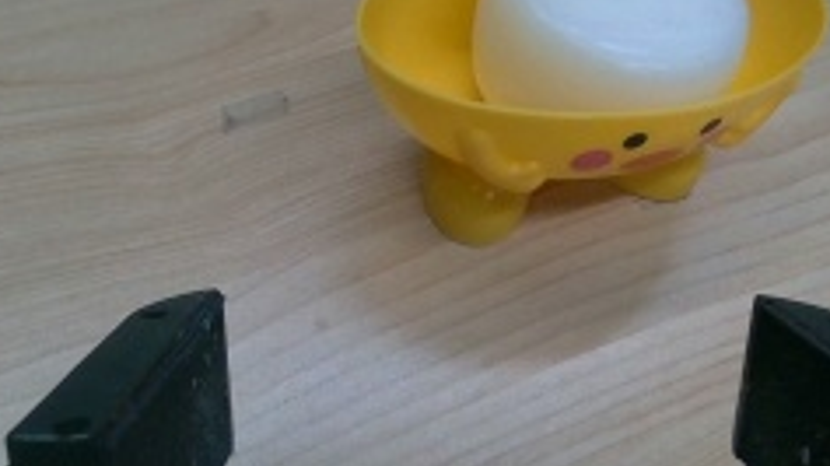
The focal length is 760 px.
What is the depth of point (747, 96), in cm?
17.5
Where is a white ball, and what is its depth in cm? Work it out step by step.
Pixel: (614, 8)
Endpoints: (478, 8), (747, 8)
Size in pixels = 747 - 478 = 269 px
Actual size ≈ 6.4 cm
Depth = focal length * actual size / size in pixels = 760 * 6.4 / 269 = 18.1 cm
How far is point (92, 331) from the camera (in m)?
0.185
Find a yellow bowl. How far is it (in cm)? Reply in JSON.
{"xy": [506, 148], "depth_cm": 17.2}
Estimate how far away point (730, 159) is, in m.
0.243
